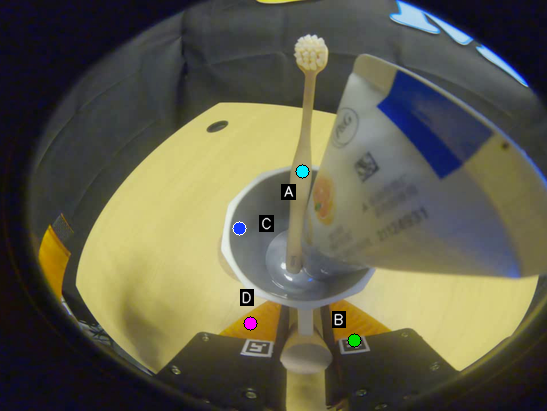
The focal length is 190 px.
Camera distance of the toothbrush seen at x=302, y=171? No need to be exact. Approximately 10 cm.
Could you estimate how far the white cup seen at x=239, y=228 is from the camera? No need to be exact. Approximately 10 cm.
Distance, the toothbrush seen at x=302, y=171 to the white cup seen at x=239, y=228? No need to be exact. Approximately 5 cm.
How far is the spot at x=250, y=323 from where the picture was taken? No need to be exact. Approximately 9 cm.
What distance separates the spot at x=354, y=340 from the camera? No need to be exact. Approximately 6 cm.
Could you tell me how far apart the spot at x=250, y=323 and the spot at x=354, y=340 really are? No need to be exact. Approximately 6 cm.
